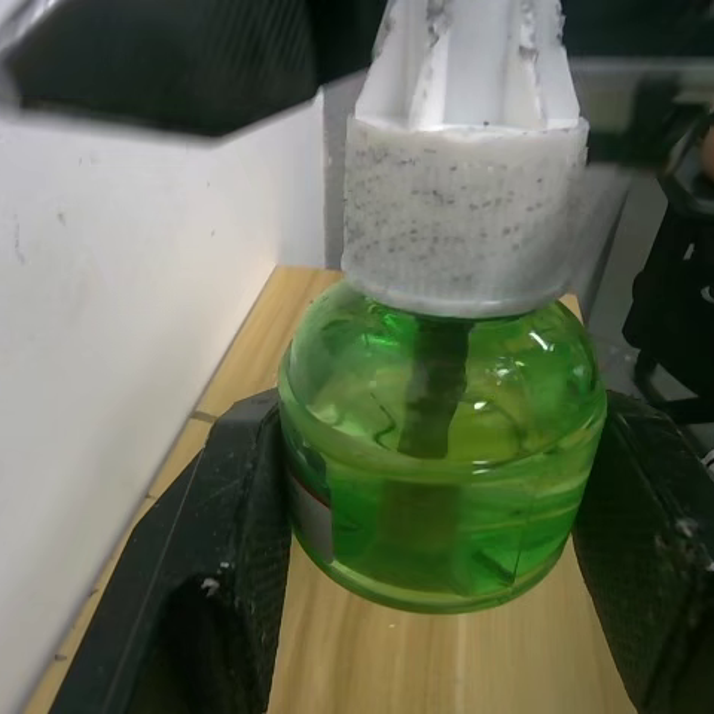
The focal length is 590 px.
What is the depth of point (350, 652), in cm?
31.7
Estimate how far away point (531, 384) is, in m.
0.066
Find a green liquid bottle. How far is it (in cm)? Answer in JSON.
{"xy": [457, 482], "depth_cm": 6.5}
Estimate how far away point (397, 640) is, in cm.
32.2
